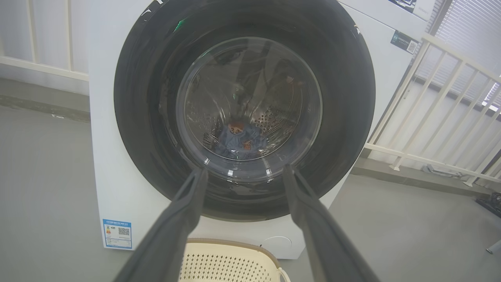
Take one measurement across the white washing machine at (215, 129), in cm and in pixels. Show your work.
Actual size: about 53.4 cm
Edge pixels: (92, 129), (372, 129)
Apparent size = 372 - 92 = 280 px
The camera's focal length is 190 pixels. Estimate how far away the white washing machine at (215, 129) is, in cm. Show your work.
Distance = focal length * actual size / apparent size = 190 * 53.4 / 280 = 36.2 cm
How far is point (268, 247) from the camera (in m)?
0.55
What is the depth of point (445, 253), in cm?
81.1
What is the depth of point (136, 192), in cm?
41.8
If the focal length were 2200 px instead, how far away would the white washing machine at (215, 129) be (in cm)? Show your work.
Distance = focal length * actual size / apparent size = 2200 * 53.4 / 280 = 419.6 cm
